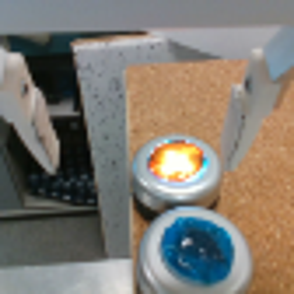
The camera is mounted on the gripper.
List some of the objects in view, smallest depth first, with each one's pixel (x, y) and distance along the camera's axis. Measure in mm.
- silver round button: [194, 250], 209 mm
- silver round button: [190, 173], 258 mm
- gray speckled panel: [99, 64], 1069 mm
- black keyboard: [75, 180], 1849 mm

